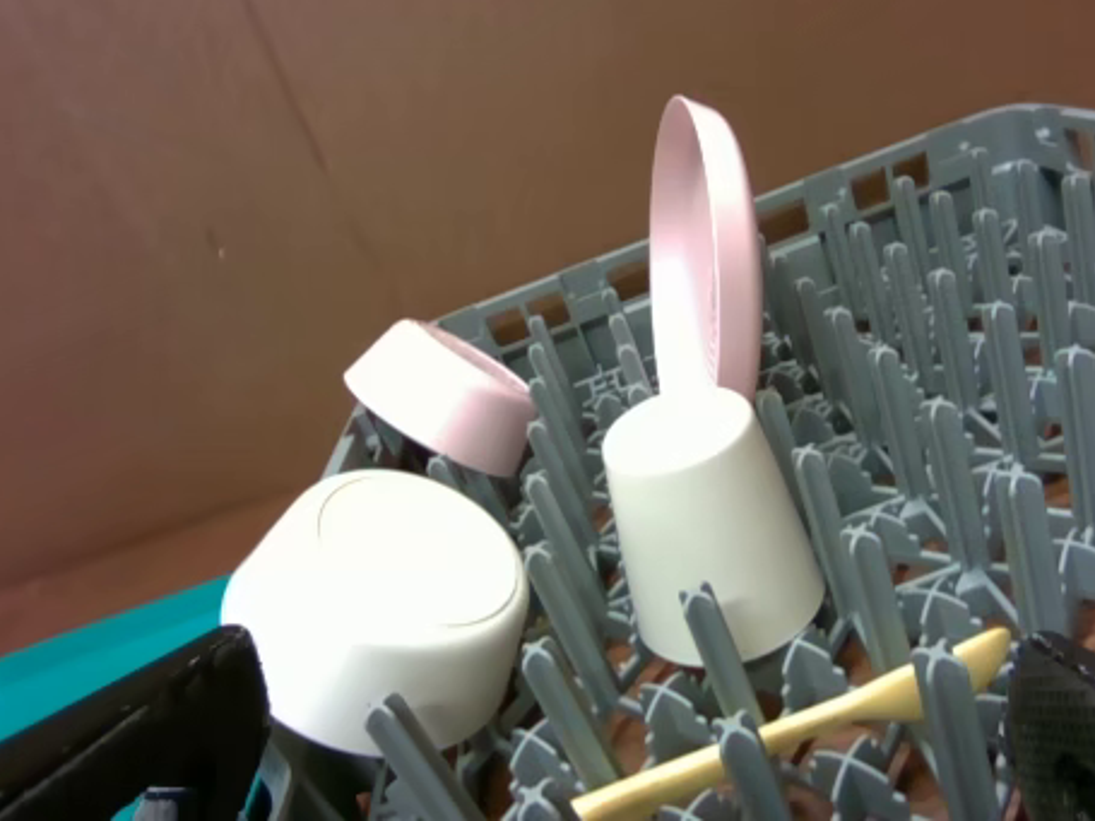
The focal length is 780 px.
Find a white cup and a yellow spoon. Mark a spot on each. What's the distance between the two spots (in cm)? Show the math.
White cup: at (706, 518), depth: about 26.9 cm
Yellow spoon: at (884, 701), depth: about 24.7 cm
Difference in the image plane: about 7.7 cm
Depth difference = 26.9 - 24.7 = 2.2 cm
Total distance = sqrt(difference in the image plane^2 + depth difference^2) = sqrt(7.7^2 + 2.2^2) = 8.0 cm
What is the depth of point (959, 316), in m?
0.394
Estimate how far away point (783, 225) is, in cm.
57.7
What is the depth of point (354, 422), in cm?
45.1
